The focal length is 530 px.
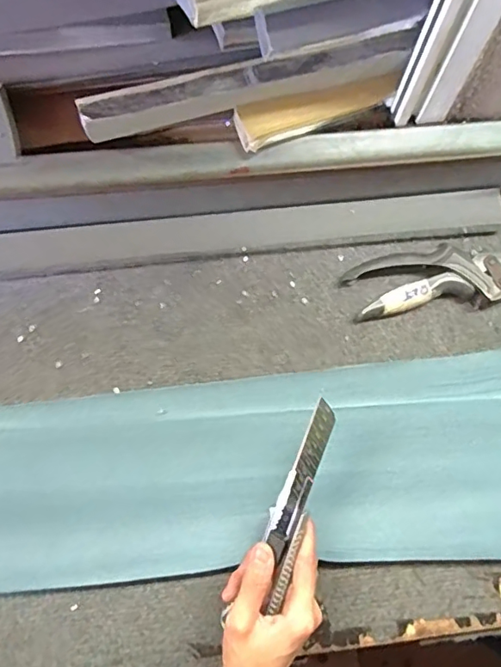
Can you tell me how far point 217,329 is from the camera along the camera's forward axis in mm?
501

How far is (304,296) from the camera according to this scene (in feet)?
1.680

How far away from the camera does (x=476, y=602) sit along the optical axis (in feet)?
1.440

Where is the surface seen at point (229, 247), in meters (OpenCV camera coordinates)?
(-0.021, -0.085, 0.519)

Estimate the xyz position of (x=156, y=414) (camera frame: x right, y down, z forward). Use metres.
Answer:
(-0.080, 0.069, 0.448)

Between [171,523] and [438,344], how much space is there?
0.296 meters

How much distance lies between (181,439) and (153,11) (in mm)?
346

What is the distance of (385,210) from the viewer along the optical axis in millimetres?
523

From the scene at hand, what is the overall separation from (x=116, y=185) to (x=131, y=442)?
220mm

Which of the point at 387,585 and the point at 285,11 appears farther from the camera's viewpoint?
the point at 387,585

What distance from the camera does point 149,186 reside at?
18.17 inches

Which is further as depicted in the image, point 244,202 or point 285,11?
point 244,202

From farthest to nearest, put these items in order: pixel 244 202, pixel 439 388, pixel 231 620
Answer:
pixel 244 202, pixel 439 388, pixel 231 620

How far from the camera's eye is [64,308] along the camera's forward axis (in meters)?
0.502

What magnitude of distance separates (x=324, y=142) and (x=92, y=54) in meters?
0.210

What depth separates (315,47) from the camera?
0.404m

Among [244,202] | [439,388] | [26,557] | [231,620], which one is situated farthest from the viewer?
[244,202]

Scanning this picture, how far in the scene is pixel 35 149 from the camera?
0.464 metres

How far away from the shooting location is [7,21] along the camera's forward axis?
1.323ft

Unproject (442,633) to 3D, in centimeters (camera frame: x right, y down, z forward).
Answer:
(15.8, 24.8, 43.6)

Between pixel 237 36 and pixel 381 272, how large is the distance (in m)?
0.243

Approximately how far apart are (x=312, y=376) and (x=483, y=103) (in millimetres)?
292

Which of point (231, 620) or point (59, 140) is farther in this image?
point (59, 140)
